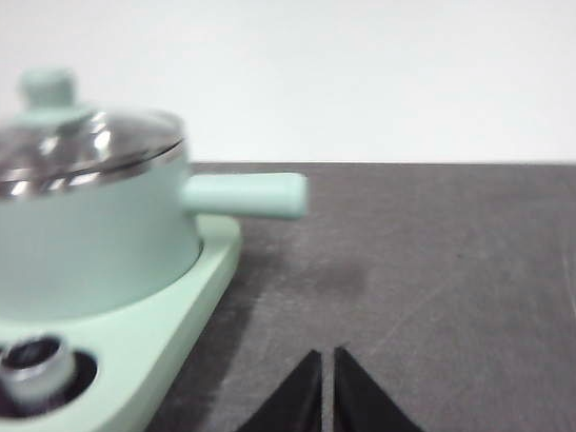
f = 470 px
Prompt: Say the move that gets the fingers lined up with the lid.
Response: 0.163 meters left and 0.031 meters up.

Prompt: Tell me whether the jaws would still fall short of the lid once pushed 0.3 meters along their axis. (Y/N)
Response: N

